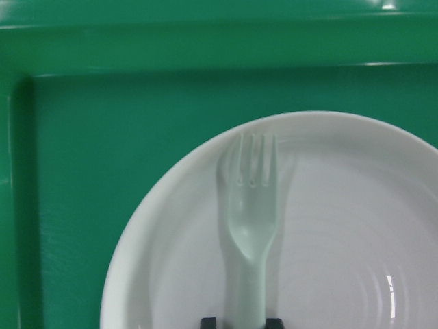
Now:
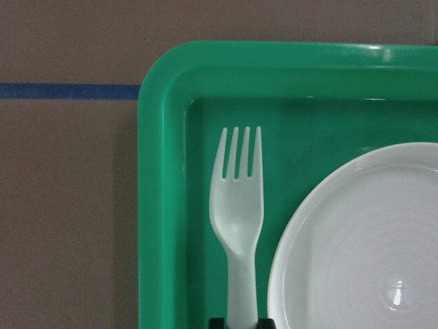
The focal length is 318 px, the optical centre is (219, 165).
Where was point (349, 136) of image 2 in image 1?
[230, 113]
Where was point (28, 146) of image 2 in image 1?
out of view
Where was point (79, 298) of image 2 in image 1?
out of view
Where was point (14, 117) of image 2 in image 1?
out of view
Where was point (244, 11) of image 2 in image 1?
out of view
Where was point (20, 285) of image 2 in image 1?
out of view
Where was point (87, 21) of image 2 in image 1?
out of view
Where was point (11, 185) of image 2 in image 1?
out of view
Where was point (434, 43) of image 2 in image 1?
out of view
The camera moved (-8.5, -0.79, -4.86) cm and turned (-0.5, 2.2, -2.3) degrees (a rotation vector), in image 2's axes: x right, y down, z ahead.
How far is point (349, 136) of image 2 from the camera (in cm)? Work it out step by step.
Match in image 1: (230, 113)
Lens distortion: small
Corrected for the turn = (230, 113) rotated by (0.5, -2.2, 2.3) degrees = (220, 110)
Parallax in x = 220 - 349 = -129 px
Pixels from centre = 220 - 219 = 1 px
Depth = (focal length * move right - pixels from centre * move ahead) / parallax = (318 * (-8.5) - 1 * (-4.86)) / (-129) = (-2703 - (-4.86)) / (-129) = -2698.14 / (-129) = 20.9 cm
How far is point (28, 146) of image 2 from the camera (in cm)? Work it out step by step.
Match in image 1: out of view, so can't triangulate
Depth by eye ≈ 19.8 cm
